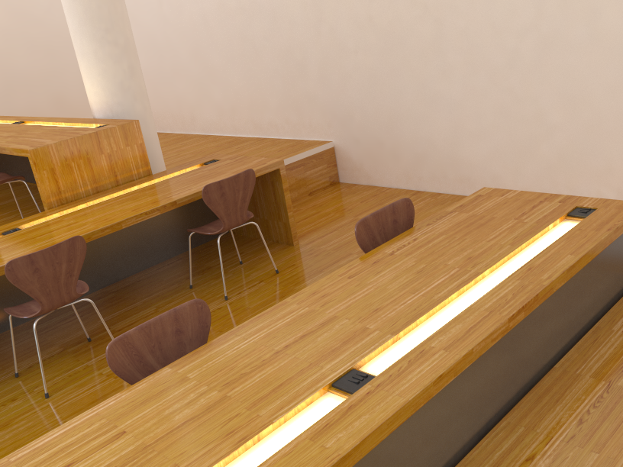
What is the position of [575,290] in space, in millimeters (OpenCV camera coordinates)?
(933, 201, 2359)

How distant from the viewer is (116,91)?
494cm

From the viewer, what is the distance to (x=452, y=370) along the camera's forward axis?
1834 mm

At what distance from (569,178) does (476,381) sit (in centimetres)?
288

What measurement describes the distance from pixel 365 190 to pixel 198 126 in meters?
2.45

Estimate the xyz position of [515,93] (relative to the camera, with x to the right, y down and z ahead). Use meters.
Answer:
(1.37, -0.94, 4.50)

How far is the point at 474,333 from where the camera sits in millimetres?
1965

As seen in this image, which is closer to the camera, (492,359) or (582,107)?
(492,359)

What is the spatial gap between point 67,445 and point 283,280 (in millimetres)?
2404

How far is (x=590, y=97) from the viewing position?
13.6 feet

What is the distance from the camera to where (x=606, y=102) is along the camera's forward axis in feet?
13.4

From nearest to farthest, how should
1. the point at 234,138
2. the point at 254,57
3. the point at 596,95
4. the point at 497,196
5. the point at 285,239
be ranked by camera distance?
the point at 497,196 → the point at 596,95 → the point at 285,239 → the point at 254,57 → the point at 234,138

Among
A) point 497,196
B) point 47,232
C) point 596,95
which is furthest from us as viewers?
point 596,95

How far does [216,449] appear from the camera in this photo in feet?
5.43

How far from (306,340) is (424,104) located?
132 inches

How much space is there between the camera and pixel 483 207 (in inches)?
117

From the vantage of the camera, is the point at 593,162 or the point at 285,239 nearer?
the point at 593,162

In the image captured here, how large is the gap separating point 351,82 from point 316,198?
0.99 m

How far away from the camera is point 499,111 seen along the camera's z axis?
15.2 feet

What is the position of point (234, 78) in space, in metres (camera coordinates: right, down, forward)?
(-0.74, -1.49, 6.55)

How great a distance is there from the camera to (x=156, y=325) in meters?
2.23

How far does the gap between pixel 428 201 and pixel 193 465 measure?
3748 mm

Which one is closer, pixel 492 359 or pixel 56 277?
pixel 492 359
